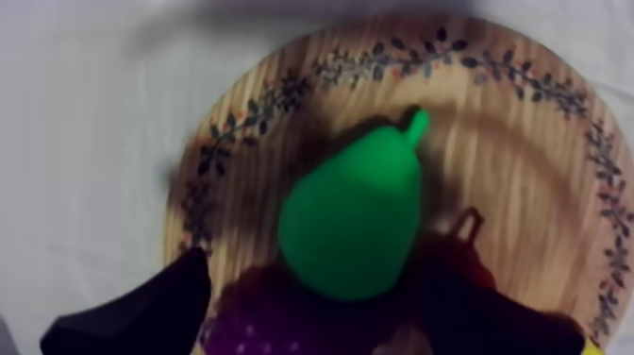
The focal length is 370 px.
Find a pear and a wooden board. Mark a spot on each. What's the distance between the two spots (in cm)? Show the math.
Pear: pixel (351, 207), depth ≈ 15.3 cm
Wooden board: pixel (525, 150), depth ≈ 17.8 cm
Difference in the image plane ≈ 10.1 cm
Depth difference = 17.8 - 15.3 = 2.5 cm
Distance = √(difference in the image plane² + depth difference²) = √(10.1² + 2.5²) = 10.4 cm
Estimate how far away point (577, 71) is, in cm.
17.1
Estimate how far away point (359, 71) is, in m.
0.178
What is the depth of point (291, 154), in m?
0.193
